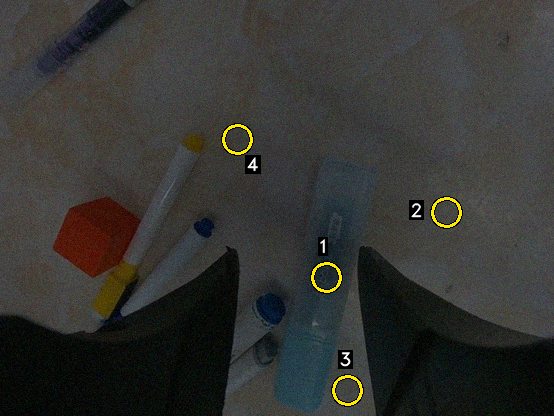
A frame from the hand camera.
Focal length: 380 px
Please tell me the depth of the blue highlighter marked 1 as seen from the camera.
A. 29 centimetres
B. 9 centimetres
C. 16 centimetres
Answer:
C
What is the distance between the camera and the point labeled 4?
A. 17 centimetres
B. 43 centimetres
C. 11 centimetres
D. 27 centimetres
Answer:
A
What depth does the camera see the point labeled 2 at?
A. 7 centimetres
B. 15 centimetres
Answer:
B
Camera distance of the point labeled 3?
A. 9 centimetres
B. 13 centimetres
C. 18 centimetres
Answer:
C
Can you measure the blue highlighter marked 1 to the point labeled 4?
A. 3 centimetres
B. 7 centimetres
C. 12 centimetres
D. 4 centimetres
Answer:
B
